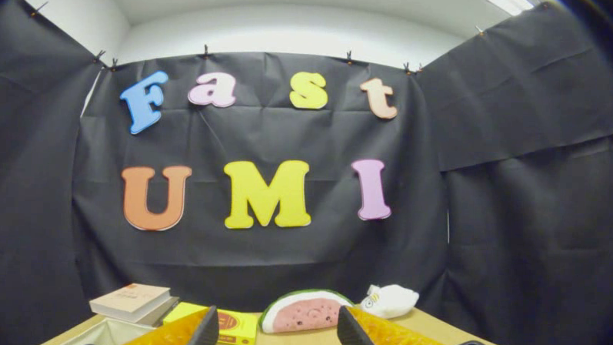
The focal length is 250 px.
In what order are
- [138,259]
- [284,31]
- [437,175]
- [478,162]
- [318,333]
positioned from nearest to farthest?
[318,333] → [138,259] → [478,162] → [437,175] → [284,31]

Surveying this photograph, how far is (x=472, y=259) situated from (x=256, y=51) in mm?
1678

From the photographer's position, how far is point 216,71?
116.3 centimetres

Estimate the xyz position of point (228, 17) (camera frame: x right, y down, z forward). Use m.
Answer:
(-0.508, -1.298, 1.359)

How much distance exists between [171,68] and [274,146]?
835 millimetres

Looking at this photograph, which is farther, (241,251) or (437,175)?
(437,175)

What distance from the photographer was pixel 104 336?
24.5 centimetres

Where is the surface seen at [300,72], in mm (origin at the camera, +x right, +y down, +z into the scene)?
(-21, -621, 1232)

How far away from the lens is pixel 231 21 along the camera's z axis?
134.6 centimetres

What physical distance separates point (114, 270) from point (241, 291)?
591 mm

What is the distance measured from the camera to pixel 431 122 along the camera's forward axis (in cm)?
123.5

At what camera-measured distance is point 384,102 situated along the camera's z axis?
4.090 ft

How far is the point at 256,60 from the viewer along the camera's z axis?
3.957ft

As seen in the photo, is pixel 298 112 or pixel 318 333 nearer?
pixel 318 333

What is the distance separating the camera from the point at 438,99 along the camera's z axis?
3.875ft

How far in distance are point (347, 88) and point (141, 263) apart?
138.2 centimetres

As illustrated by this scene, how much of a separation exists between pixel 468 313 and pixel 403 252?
20.58 inches

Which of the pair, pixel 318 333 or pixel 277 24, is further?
pixel 277 24

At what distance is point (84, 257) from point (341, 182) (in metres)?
1.252

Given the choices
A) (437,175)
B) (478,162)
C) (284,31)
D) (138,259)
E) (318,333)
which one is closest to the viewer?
(318,333)

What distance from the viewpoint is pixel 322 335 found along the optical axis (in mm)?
589

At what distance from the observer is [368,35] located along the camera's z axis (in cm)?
145.0

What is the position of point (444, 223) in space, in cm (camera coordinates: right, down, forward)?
(69.8, 26.8, 107.4)
